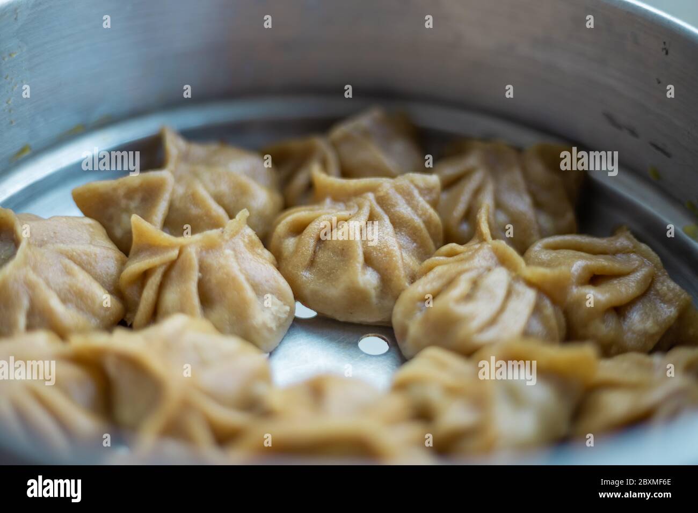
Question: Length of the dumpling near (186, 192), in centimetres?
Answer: 6.2 cm

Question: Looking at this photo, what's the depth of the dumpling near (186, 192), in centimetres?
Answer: 34.3 cm

